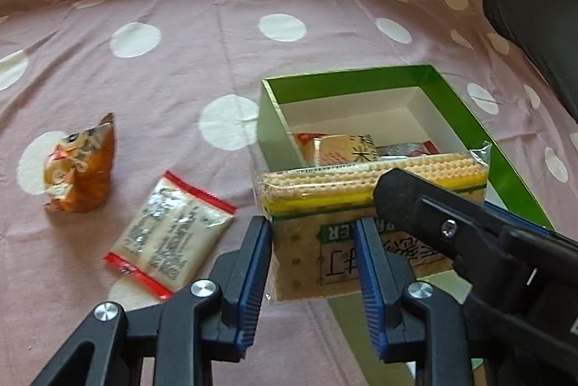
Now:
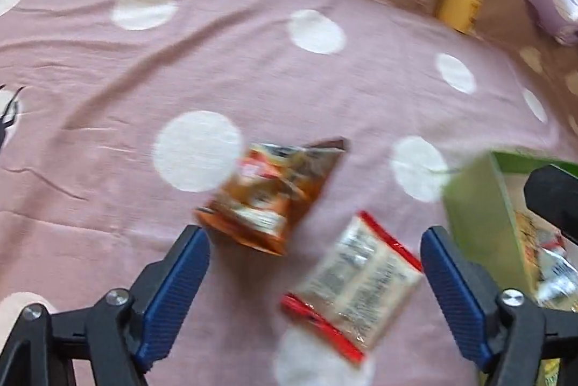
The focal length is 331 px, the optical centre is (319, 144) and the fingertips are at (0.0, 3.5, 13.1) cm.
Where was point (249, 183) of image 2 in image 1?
[49, 167]
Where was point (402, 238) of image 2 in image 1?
[210, 188]
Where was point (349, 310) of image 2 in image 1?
[155, 257]
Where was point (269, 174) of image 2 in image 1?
[60, 156]
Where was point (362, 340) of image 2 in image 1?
[173, 282]
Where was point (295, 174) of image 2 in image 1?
[82, 152]
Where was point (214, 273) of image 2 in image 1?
[57, 247]
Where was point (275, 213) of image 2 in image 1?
[66, 183]
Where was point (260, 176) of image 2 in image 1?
[54, 160]
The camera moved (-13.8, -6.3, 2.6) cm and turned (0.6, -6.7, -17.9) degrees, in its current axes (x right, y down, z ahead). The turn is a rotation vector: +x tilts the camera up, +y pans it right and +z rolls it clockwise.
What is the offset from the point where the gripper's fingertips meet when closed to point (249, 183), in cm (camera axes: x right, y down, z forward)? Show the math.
Match in image 1: (49, 167)
Lens distortion: too large to triangulate
Depth by eye ≈ 18.8 cm
Right of the camera = (x - centre x) * depth / focal length = (249 - 319) * 18.8 / 331 = -4.0 cm
Down from the camera = (y - centre y) * depth / focal length = (183 - 144) * 18.8 / 331 = 2.2 cm
Offset = (right, down, depth) - fingertips = (-4.0, 2.2, 18.8) - (0.0, 3.5, 13.1) = (-4.0, -1.3, 5.7) cm
Between the fingers? no
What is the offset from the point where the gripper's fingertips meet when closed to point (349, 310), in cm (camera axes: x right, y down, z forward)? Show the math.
Match in image 1: (155, 257)
Lens distortion: too large to triangulate
Depth by eye ≈ 20.3 cm
Right of the camera ≈ 2.1 cm
Down from the camera ≈ 11.3 cm
Offset = (right, down, depth) - fingertips = (2.1, 11.3, 20.3) - (0.0, 3.5, 13.1) = (2.1, 7.8, 7.2) cm
Between the fingers? no
